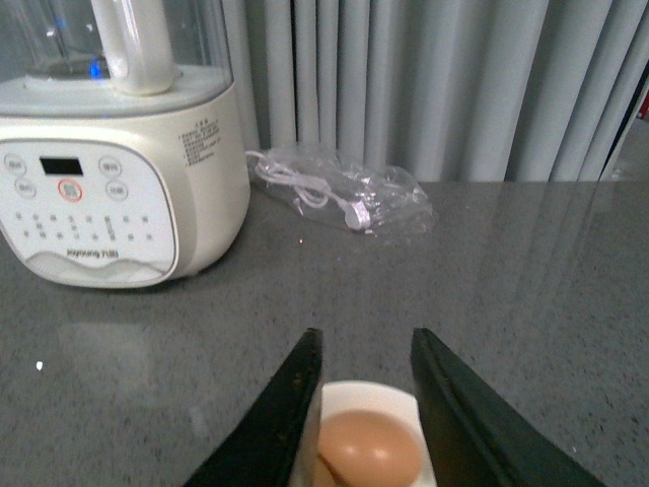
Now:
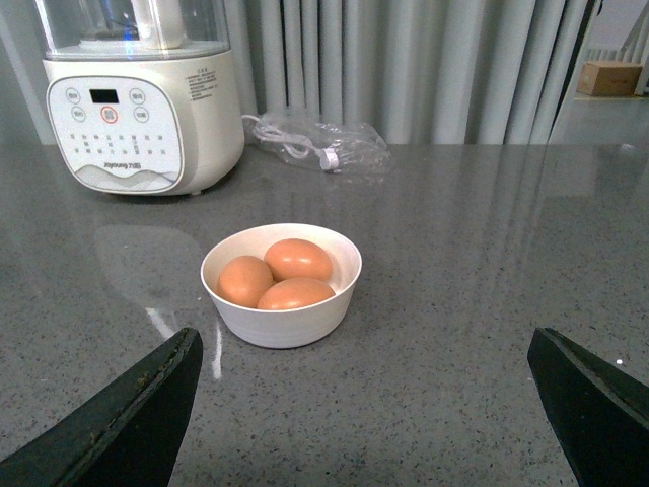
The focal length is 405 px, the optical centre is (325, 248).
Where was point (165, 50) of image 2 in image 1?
[149, 97]
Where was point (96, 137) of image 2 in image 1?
[54, 218]
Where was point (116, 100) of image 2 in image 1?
[79, 172]
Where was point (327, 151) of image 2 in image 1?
[356, 207]
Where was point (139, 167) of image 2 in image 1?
[116, 256]
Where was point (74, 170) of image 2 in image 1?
[24, 258]
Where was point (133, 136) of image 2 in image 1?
[106, 217]
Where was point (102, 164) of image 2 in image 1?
[64, 252]
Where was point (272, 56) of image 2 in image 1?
[280, 79]
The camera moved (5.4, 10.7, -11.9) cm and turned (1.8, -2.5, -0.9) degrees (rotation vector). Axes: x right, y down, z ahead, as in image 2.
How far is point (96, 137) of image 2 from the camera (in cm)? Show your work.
Match in image 1: (54, 218)
Lens distortion: small
With the camera's turn undone = (54, 218) rotated by (-1.8, 2.5, 0.9) degrees = (80, 227)
Disparity in y = 227 - 137 = 90 px
Pixels from centre = 227 - 248 = -21 px
Depth = (focal length * move down - pixels from centre * move ahead) / disparity = (405 * 10.7 - (-21) * (-11.9)) / 90 = (4333.5 - 249.9) / 90 = 4083.6 / 90 = 45.4 cm
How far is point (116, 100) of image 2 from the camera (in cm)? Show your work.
Match in image 1: (79, 172)
Lens distortion: small
With the camera's turn undone = (79, 172) rotated by (-1.8, 2.5, 0.9) degrees = (105, 183)
Disparity in y = 183 - 100 = 83 px
Pixels from centre = 183 - 248 = -65 px
Depth = (focal length * move down - pixels from centre * move ahead) / disparity = (405 * 10.7 - (-65) * (-11.9)) / 83 = (4333.5 - 773.5) / 83 = 3560 / 83 = 42.9 cm
